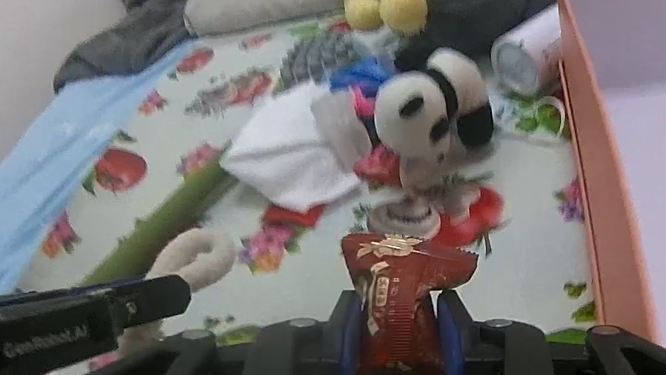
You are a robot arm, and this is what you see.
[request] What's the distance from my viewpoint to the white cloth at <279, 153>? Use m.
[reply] Around 0.411 m.
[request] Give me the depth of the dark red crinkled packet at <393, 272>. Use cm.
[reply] Around 15.6 cm.
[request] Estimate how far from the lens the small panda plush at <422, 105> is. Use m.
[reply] Around 0.331 m.
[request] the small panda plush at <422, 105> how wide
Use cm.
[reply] Around 6.4 cm.
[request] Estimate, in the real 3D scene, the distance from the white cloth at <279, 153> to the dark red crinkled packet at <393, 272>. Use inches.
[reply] Around 11.0 in.
